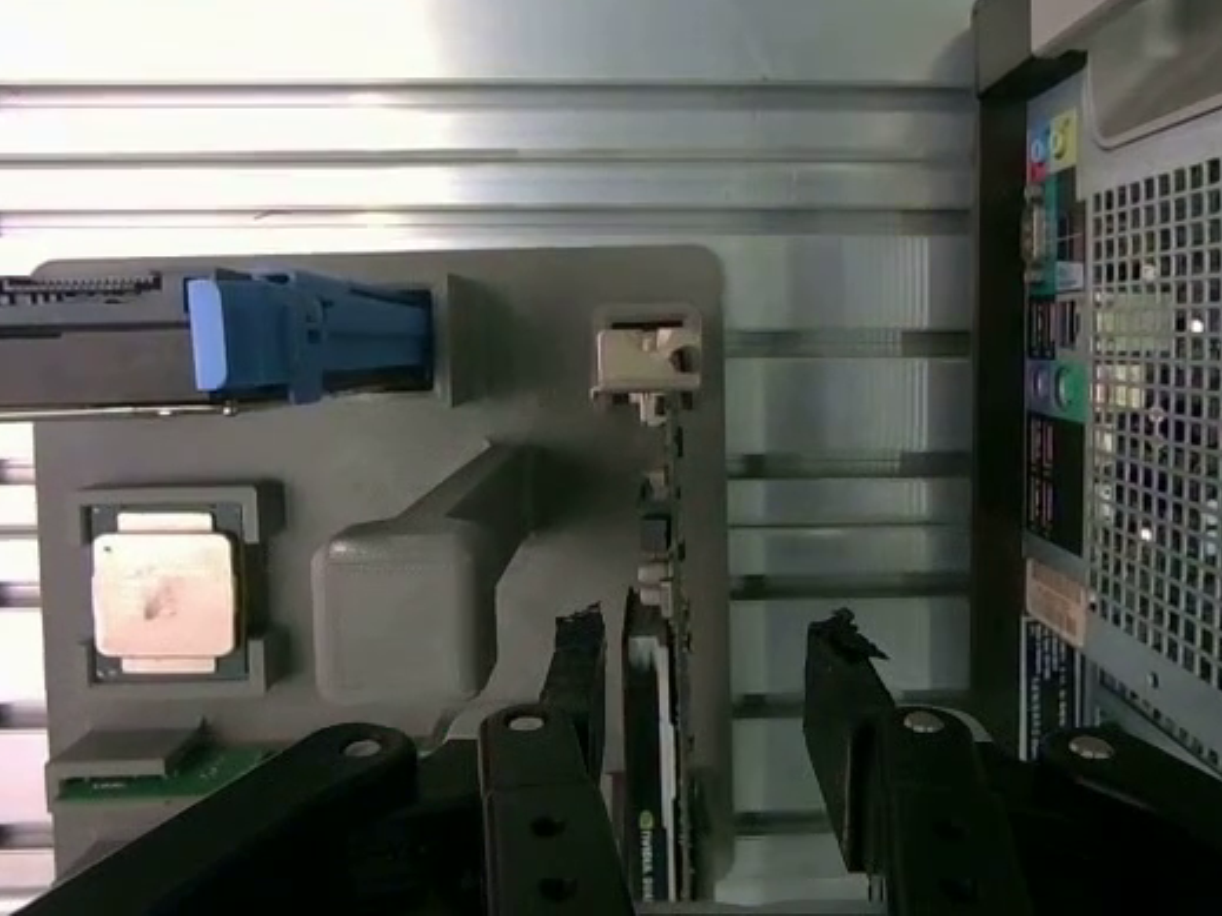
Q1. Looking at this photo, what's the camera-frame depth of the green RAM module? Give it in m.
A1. 0.277

